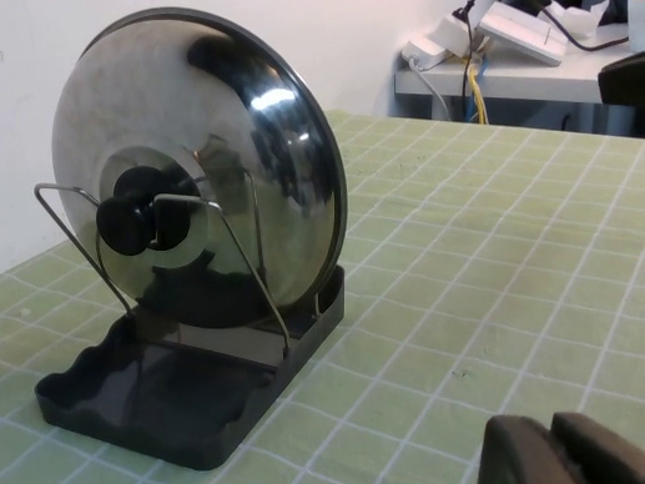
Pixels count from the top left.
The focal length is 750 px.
the power strip @ x=495, y=28 long side:
146 millimeters
more distant of the power strip @ x=495, y=28 / the rack @ x=160, y=389:
the power strip
